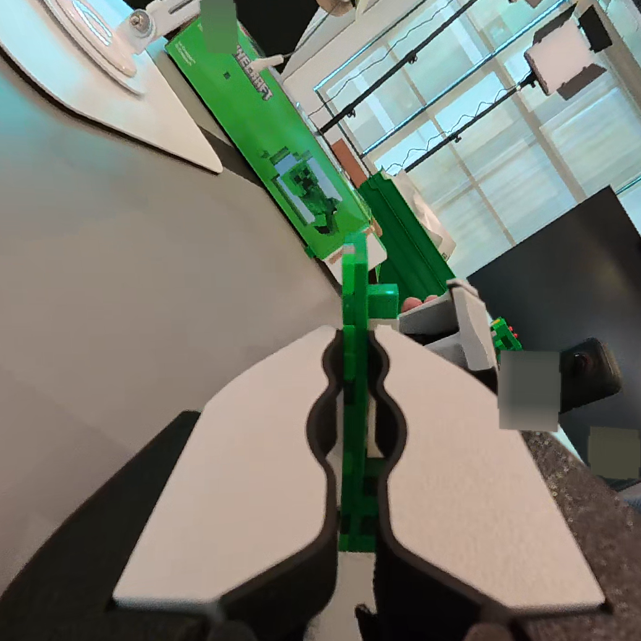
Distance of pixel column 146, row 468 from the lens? Around 83mm.
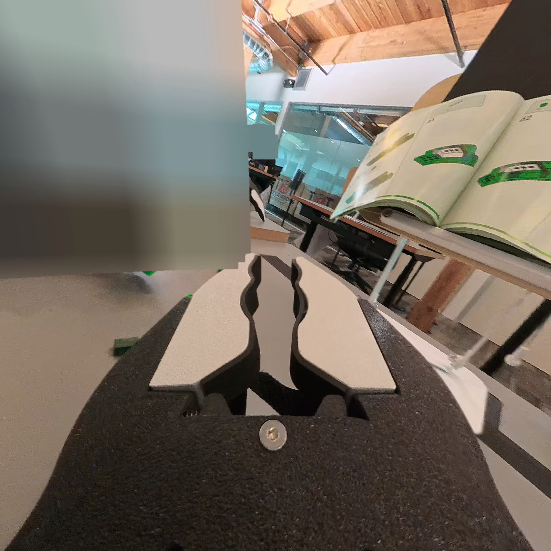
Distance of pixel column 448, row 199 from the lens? Around 266mm.
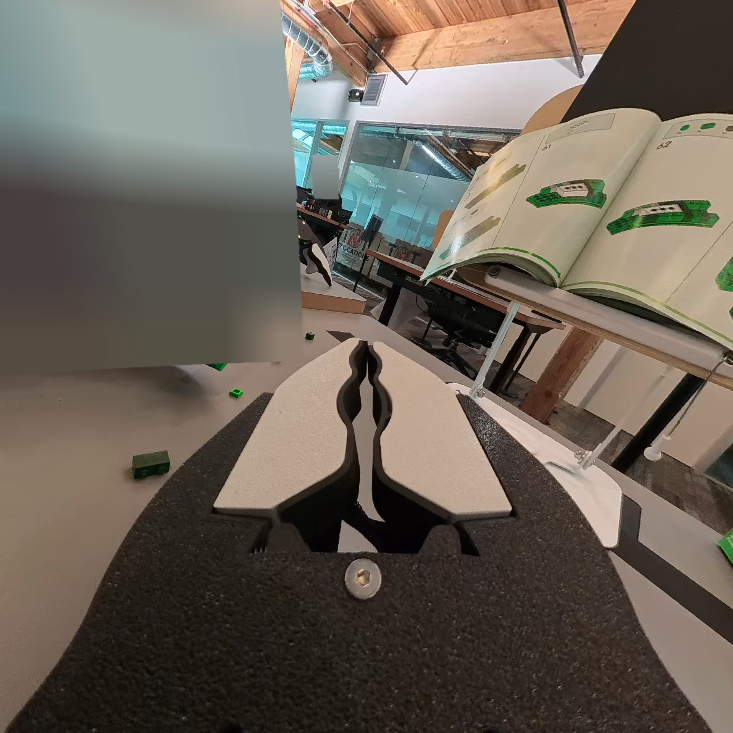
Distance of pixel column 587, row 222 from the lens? Around 273mm.
